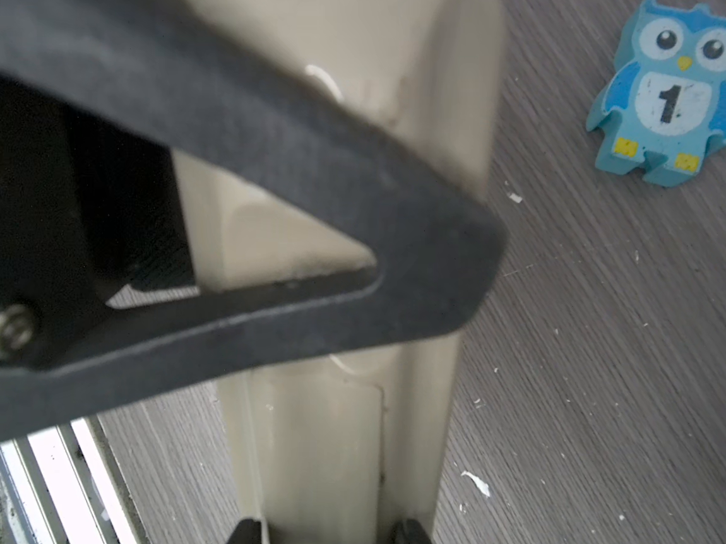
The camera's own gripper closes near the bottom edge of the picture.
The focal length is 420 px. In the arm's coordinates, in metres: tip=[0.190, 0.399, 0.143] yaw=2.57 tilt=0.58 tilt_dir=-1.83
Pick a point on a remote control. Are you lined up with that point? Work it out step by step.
Remote control: pixel (342, 439)
Going straight down, the gripper lands at: (324, 540)
Gap right in the picture ≈ 0.008 m
Gap up in the picture ≈ 0.025 m
Picture right, in the arm's axes = (cos(yaw), sin(yaw)) = (cos(2.57), sin(2.57)) = (-0.841, 0.541)
Picture up, in the arm's axes = (-sin(yaw), cos(yaw)) = (-0.541, -0.841)
Move = gap right × picture right + gap up × picture up = 0.008 × (-0.841, 0.541) + 0.025 × (-0.541, -0.841) = (-0.020, -0.017) m
Goal = tip + move = (0.190, 0.399) + (-0.020, -0.017) = (0.170, 0.382) m
Length of the move = √((-0.020)² + (-0.017)²) = 0.026 m
Lined up (within 0.02 m)? 0.026 ≥ 0.02, so no
